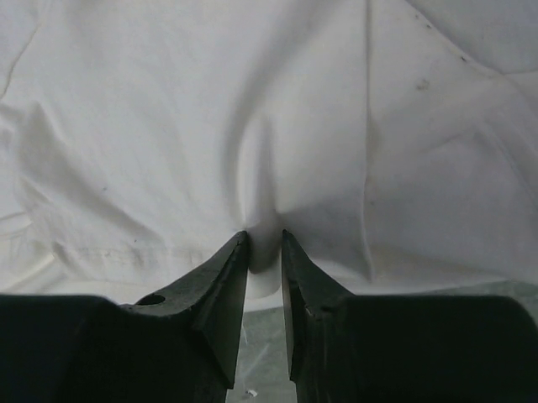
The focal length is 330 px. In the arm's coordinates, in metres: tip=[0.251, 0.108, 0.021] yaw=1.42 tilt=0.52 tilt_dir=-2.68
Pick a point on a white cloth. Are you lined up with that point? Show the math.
White cloth: pixel (169, 126)
Going straight down, the gripper lands at: (267, 235)
Offset right in the picture ≈ -0.048 m
Offset up in the picture ≈ 0.046 m
Picture right, in the arm's axes = (cos(yaw), sin(yaw)) = (cos(1.42), sin(1.42)) = (0.150, 0.989)
Picture up, in the arm's axes = (-sin(yaw), cos(yaw)) = (-0.989, 0.150)
Move = offset right × picture right + offset up × picture up = -0.048 × (0.150, 0.989) + 0.046 × (-0.989, 0.150) = (-0.053, -0.041) m
Target = tip + move = (0.251, 0.108) + (-0.053, -0.041) = (0.198, 0.067) m
Distance to move = √((-0.053)² + (-0.041)²) = 0.067 m
Lined up (within 0.02 m)? 0.067 ≥ 0.02, so no
